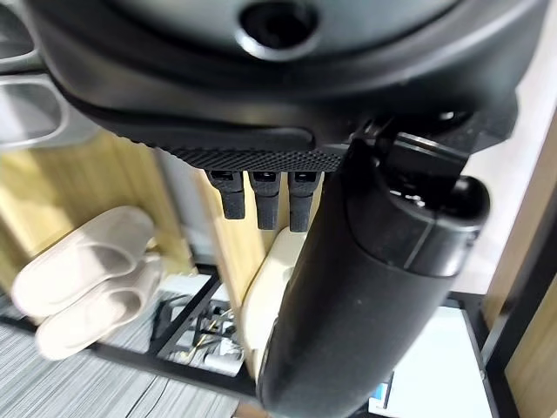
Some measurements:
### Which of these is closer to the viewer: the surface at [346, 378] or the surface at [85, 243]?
the surface at [346, 378]

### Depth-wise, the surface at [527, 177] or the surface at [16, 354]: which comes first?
the surface at [527, 177]

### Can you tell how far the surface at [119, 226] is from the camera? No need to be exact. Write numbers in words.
fifty-two centimetres

